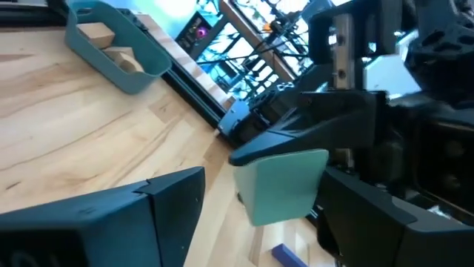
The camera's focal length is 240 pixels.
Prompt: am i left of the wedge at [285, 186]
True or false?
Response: true

